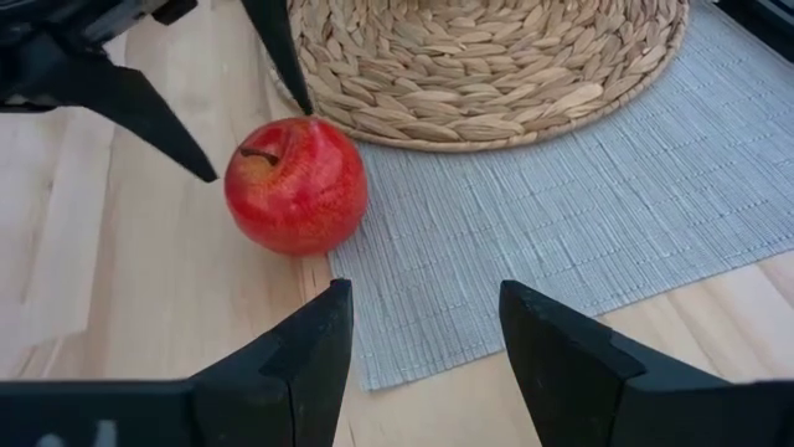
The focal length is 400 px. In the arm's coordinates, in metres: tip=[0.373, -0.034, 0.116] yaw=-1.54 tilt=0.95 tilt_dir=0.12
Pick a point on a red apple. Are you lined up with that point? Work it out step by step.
Red apple: pixel (295, 186)
Where the gripper would land if lowered vertically: (444, 389)
Error right in the image: about -0.066 m
Error up in the image: about 0.084 m
Image right, in the arm's axes = (cos(yaw), sin(yaw)) = (cos(-1.54), sin(-1.54)) = (0.031, -1.000)
Image up, in the arm's axes = (-sin(yaw), cos(yaw)) = (1.000, 0.031)
Move = error right * image right + error up * image up = -0.066 * (0.031, -1.000) + 0.084 * (1.000, 0.031) = (0.082, 0.069) m
New position = tip + move = (0.373, -0.034) + (0.082, 0.069) = (0.455, 0.035) m
Distance to move = sqrt(0.082^2 + 0.069^2) = 0.107 m
Lined up (within 0.02 m)? 0.107 >= 0.02, so no
